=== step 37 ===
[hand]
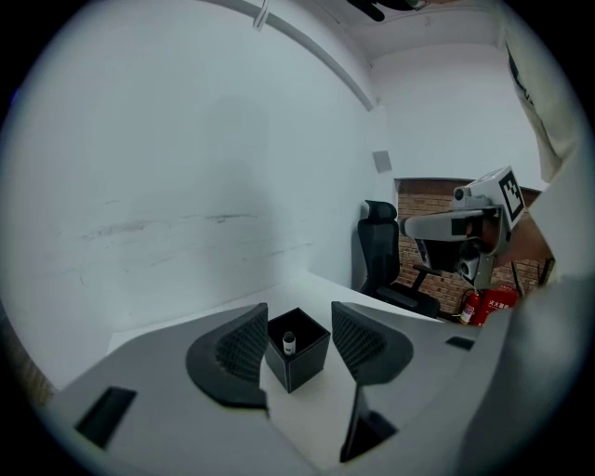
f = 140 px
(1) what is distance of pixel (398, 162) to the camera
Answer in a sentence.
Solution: The camera sees pixel (398, 162) at a depth of 110.2 cm.
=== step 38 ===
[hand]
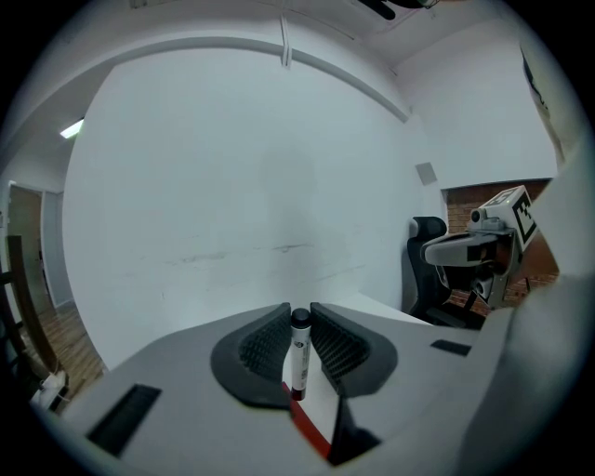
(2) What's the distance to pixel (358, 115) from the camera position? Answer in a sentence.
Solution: Pixel (358, 115) appears at a camera distance of 64.8 cm.
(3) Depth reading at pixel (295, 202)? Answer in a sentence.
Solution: The range from the camera to pixel (295, 202) is 50.4 cm.
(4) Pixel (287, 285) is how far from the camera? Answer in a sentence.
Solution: Pixel (287, 285) has a depth from the camera of 50.5 cm.
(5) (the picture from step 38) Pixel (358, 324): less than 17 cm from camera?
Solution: Yes.
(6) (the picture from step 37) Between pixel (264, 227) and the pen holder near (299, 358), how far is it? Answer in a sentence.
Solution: Pixel (264, 227) lies at a distance from the pen holder near (299, 358) of about 40.3 cm.
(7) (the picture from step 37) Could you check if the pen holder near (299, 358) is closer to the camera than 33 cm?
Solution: Yes.
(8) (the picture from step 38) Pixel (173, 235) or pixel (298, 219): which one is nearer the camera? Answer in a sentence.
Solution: From the camera's viewpoint, the closer of pixel (173, 235) and pixel (298, 219) is pixel (173, 235).
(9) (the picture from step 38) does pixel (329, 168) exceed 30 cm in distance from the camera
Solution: Yes.
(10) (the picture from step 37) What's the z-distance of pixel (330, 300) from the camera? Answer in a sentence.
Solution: The scene depth at pixel (330, 300) is 44.7 cm.
